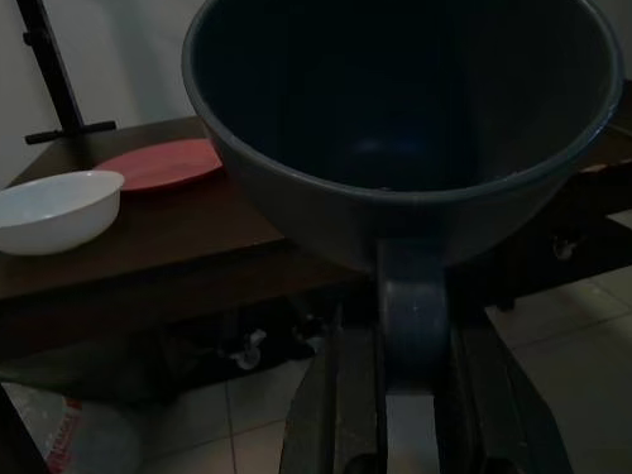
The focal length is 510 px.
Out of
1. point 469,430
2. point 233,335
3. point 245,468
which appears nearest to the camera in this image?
point 469,430

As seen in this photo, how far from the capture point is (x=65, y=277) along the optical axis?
0.454 m

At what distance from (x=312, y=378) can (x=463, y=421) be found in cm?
2.2

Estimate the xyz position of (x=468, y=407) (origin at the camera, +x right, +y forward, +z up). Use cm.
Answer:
(2.2, 7.2, -2.5)

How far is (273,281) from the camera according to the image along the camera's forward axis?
1.583 ft

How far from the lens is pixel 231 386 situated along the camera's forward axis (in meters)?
1.205

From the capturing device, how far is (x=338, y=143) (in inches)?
6.57

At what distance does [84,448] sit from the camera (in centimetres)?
96.1

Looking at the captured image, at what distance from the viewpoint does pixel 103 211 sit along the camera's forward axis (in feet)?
1.642

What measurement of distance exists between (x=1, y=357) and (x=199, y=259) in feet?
0.651

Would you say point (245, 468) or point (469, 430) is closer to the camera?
point (469, 430)

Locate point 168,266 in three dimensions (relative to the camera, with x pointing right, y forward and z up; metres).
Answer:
(-0.128, 0.451, -0.026)

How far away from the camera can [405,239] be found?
0.315 ft

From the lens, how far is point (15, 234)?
0.463m

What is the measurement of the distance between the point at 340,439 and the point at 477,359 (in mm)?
25

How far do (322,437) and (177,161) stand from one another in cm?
70.6

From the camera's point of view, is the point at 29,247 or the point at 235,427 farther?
the point at 235,427

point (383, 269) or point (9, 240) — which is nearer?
point (383, 269)

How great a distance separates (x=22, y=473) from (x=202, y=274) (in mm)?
291

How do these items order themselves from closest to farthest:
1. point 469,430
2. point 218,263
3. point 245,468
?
point 469,430 < point 218,263 < point 245,468

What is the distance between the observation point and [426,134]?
0.165m

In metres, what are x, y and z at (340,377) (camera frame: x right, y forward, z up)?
(0.004, 0.073, -0.020)

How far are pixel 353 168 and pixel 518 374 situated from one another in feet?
0.338
